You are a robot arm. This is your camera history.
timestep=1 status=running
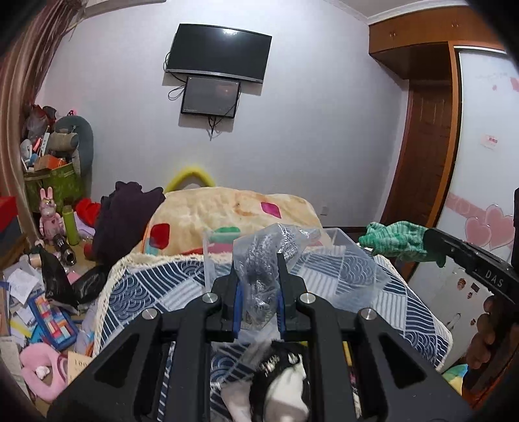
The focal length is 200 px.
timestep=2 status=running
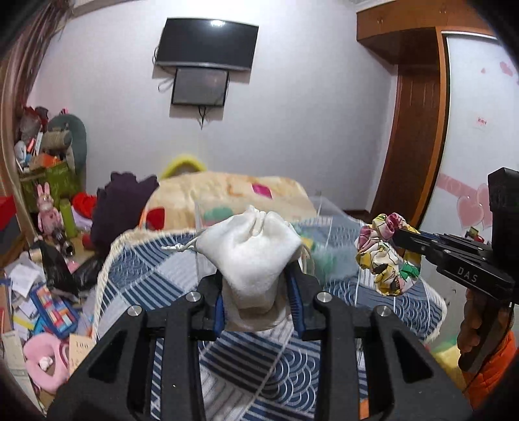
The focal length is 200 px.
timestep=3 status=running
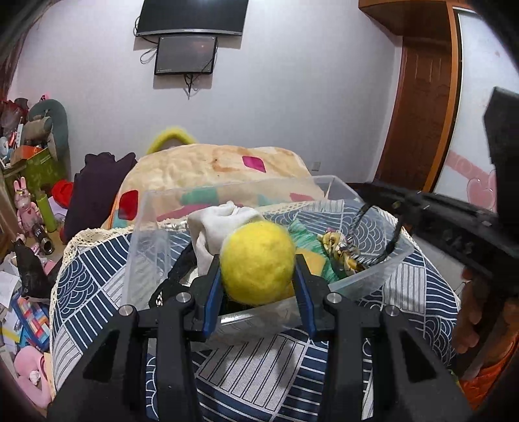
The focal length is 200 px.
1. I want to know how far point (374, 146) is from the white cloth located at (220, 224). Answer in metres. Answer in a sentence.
Taking depth into account, point (374, 146) and the white cloth located at (220, 224) are 2.40 m apart.
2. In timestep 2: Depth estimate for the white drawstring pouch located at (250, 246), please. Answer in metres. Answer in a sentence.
The depth of the white drawstring pouch located at (250, 246) is 0.09 m.
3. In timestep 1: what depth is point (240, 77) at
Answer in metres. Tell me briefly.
The camera is separated from point (240, 77) by 1.21 m.
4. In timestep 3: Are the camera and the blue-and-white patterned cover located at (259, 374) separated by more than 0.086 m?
yes
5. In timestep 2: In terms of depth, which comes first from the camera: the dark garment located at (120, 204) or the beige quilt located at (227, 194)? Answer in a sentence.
From the camera's viewpoint, the closer of the dark garment located at (120, 204) and the beige quilt located at (227, 194) is the dark garment.
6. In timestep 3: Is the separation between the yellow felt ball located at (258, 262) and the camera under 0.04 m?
no
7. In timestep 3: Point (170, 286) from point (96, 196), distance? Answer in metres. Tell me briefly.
Straight-line distance, point (170, 286) to point (96, 196): 0.57 m.
